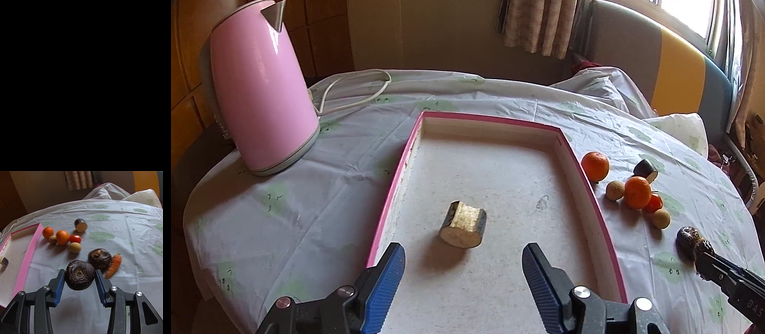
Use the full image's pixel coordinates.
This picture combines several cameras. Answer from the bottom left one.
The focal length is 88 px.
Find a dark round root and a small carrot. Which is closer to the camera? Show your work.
Dark round root: pixel (80, 275), depth ≈ 10.8 cm
Small carrot: pixel (114, 264), depth ≈ 15.4 cm
Compare the depths: 10.8 < 15.4
Closer: dark round root
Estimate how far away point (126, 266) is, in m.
0.158
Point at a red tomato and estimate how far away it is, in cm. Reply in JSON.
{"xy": [75, 238], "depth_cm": 21.6}
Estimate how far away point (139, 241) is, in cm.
19.1
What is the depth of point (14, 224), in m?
0.435
